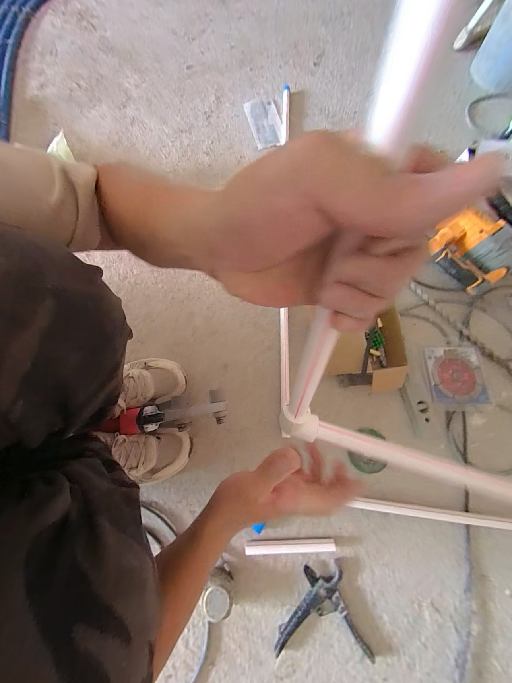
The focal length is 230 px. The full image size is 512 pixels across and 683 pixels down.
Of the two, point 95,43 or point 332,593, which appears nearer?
point 332,593

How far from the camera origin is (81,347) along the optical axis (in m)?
0.15

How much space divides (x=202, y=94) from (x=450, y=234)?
0.91m

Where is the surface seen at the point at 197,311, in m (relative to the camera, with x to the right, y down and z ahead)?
(-0.155, -0.080, 0.598)

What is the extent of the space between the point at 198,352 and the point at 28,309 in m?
0.46

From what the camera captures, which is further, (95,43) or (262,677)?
(95,43)

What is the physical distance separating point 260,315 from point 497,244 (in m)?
0.60

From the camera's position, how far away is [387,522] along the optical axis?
481mm

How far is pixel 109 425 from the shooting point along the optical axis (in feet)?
1.56

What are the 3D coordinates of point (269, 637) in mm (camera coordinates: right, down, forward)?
(26, 575, 438)

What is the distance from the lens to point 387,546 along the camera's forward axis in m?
0.47

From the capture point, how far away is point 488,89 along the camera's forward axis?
0.77 m

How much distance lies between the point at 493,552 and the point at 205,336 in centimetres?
78.8

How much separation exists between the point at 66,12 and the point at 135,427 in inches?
57.39

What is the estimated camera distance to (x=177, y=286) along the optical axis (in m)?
0.60

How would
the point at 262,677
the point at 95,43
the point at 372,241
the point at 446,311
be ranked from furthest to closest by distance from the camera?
the point at 95,43, the point at 446,311, the point at 262,677, the point at 372,241

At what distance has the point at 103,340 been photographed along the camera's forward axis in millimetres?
165

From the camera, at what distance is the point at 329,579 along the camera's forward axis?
0.45 m

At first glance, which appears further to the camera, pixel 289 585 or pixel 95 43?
pixel 95 43

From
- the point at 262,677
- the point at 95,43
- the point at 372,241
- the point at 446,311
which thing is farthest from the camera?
the point at 95,43

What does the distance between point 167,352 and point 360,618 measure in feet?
2.23

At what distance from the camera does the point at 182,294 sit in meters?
0.60

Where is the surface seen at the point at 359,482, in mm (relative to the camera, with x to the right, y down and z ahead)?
(230, 312, 500)
